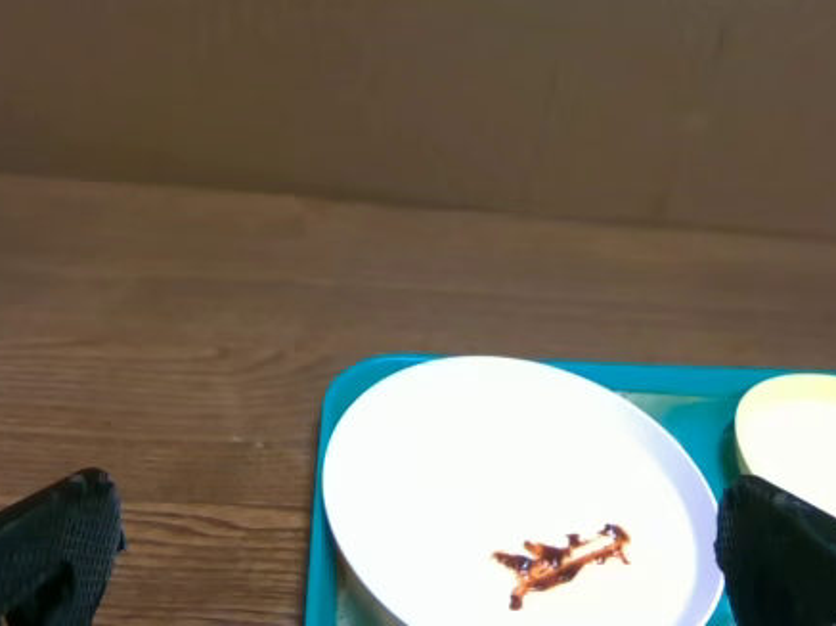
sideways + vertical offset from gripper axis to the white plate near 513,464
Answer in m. 0.050 m right and 0.156 m down
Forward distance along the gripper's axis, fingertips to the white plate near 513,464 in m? 0.180 m
